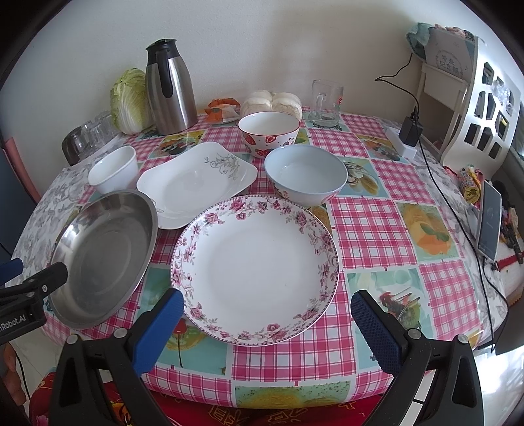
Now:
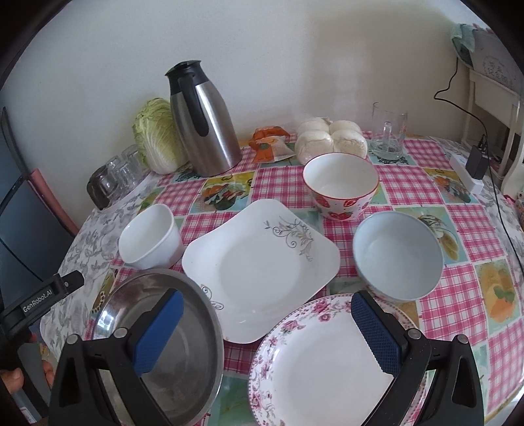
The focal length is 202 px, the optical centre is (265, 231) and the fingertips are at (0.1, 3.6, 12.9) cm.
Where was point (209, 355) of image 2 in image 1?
[146, 243]
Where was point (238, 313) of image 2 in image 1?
[174, 214]
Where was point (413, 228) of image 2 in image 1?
[323, 156]
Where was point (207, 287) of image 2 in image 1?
[153, 199]
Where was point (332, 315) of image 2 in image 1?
[247, 214]
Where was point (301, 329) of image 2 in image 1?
[221, 224]
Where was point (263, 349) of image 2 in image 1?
[187, 233]
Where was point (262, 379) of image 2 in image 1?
[184, 261]
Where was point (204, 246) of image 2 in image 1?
[156, 173]
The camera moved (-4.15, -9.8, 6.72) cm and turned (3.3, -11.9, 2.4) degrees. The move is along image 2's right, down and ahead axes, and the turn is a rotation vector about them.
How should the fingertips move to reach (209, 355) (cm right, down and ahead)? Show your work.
Same point in image 1: (146, 243)
Lens distortion: too large to triangulate
Estimated depth ≈ 20.0 cm
Right of the camera ≈ -6.7 cm
Down from the camera ≈ 14.9 cm
From the fingertips = (right, down, depth) - fingertips = (-6.7, 14.9, 20.0) - (0.1, 3.6, 12.9) = (-6.8, 11.3, 7.1) cm
Between the fingers? no
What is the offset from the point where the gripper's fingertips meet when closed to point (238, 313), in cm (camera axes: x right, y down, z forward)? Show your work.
Same point in image 1: (174, 214)
Lens distortion: too large to triangulate
Estimated depth ≈ 22.2 cm
Right of the camera ≈ -3.2 cm
Down from the camera ≈ 9.7 cm
From the fingertips = (right, down, depth) - fingertips = (-3.2, 9.7, 22.2) - (0.1, 3.6, 12.9) = (-3.3, 6.1, 9.3) cm
Between the fingers? no
